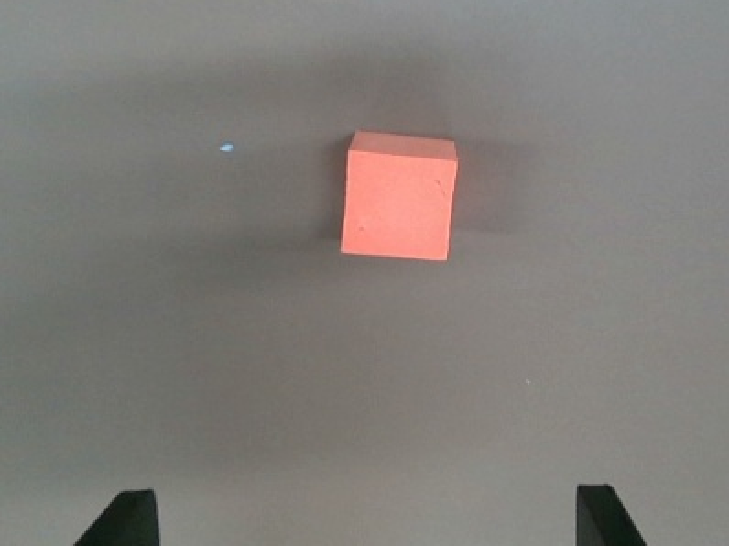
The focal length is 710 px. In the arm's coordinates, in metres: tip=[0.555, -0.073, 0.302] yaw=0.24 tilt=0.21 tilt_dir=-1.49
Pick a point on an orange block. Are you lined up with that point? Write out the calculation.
Orange block: at (400, 196)
Where the gripper would land: (406, 205)
Gap right in the image ≈ -0.004 m
Gap up in the image ≈ 0.005 m
Image right, in the arm's axes = (cos(yaw), sin(yaw)) = (cos(0.24), sin(0.24)) = (0.971, 0.238)
Image up, in the arm's axes = (-sin(yaw), cos(yaw)) = (-0.238, 0.971)
Move = gap right × image right + gap up × image up = -0.004 × (0.971, 0.238) + 0.005 × (-0.238, 0.971) = (-0.005, 0.004) m
Target = tip + move = (0.555, -0.073) + (-0.005, 0.004) = (0.550, -0.069) m
Length of the move = √((-0.005)² + 0.004²) = 0.006 m
Lined up (within 0.02 m)? 0.006 < 0.02, so yes
